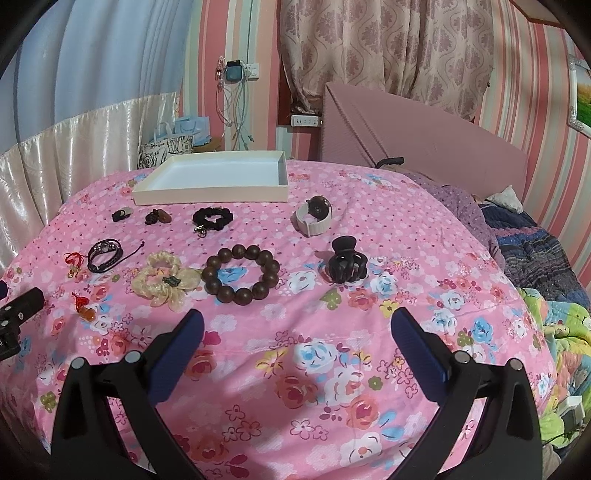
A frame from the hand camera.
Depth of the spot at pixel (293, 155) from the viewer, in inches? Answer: 49 inches
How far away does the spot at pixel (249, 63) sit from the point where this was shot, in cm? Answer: 88 centimeters
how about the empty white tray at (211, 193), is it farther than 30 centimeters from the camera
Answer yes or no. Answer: yes
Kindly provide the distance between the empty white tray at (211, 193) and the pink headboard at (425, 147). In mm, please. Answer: 1249 millimeters
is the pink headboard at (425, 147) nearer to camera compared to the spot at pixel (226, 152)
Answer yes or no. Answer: no
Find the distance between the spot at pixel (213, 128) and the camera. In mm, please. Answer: 1085 millimeters
